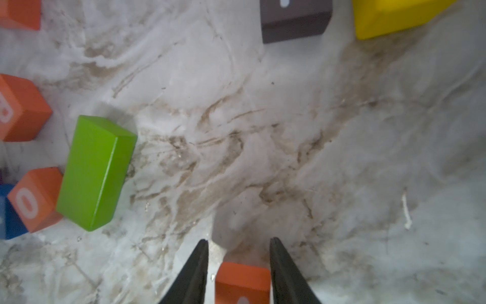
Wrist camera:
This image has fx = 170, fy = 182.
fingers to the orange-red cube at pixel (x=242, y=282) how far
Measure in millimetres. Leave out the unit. 16
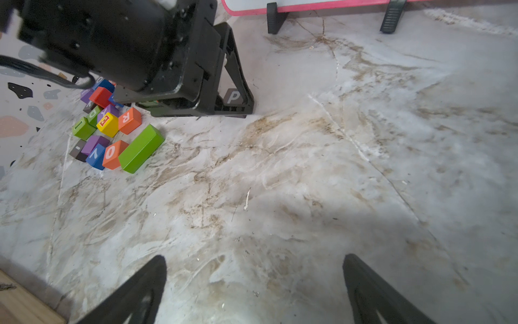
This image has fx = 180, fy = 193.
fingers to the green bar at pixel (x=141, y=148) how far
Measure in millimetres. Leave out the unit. 212
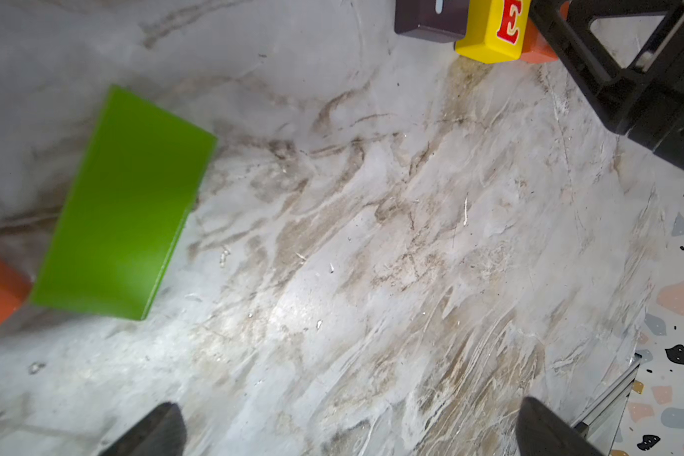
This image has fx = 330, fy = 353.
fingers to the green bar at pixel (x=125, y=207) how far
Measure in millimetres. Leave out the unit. 84
